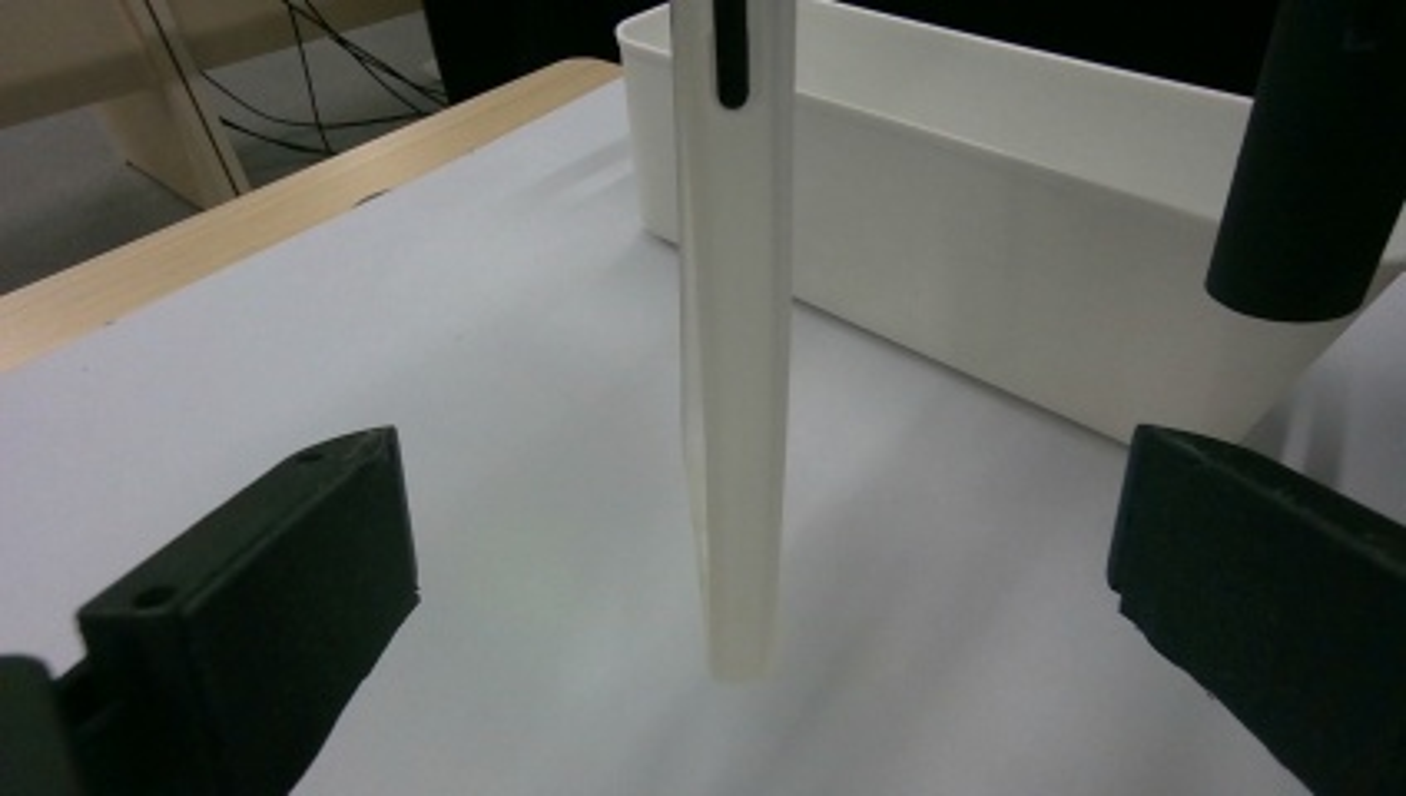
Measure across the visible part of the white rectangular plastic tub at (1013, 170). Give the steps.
True size ~ 12.8 cm
Edge pixels: (1019, 391), (1095, 68)
Apparent size = sqrt((1095 - 1019)**2 + (391 - 68)**2) = 332 px
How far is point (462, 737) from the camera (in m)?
0.189
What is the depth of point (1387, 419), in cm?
28.0
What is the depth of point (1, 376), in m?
0.278
